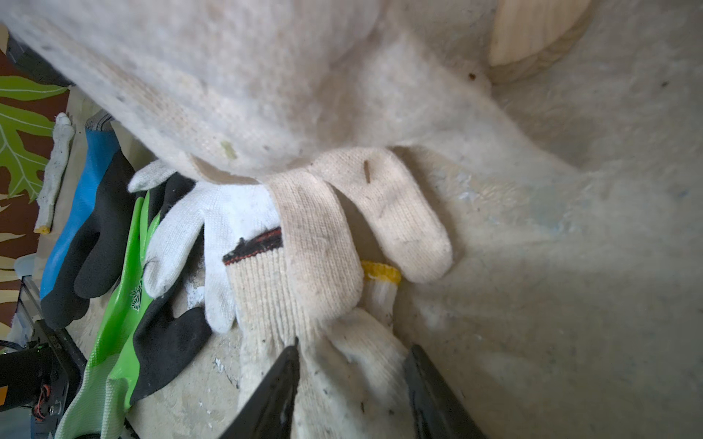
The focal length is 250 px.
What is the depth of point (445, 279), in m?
0.104
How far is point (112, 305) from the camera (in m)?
0.222
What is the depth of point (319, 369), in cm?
10.2
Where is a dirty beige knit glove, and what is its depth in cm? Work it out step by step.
Position in the image: (367, 172)
Edges: (286, 252), (425, 199)
Apparent size = sqrt((425 - 286)**2 + (252 - 199)**2) = 149 px
Actual size ~ 6.2 cm
Distance from the camera = focal length * actual size / apparent size = 250 * 6.2 / 149 = 10.4 cm
